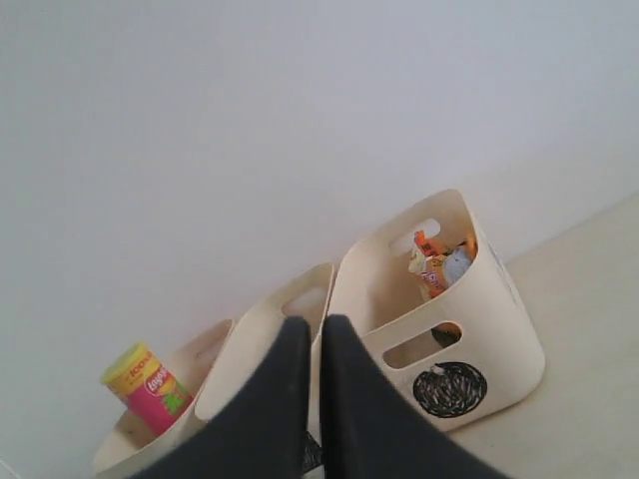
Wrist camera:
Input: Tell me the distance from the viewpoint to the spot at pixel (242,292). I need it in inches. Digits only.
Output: 29.6
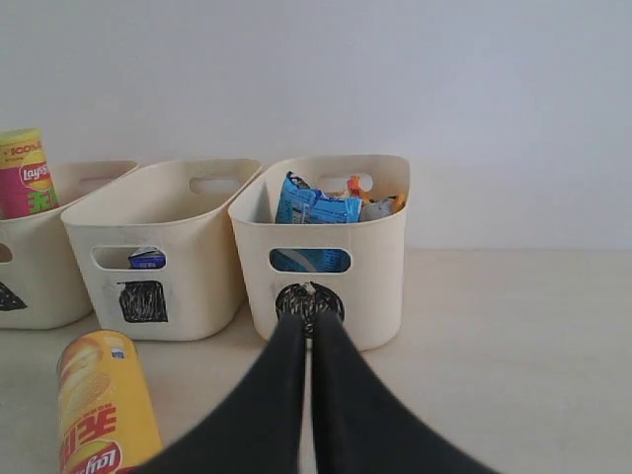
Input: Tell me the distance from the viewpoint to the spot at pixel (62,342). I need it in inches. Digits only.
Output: 22.1
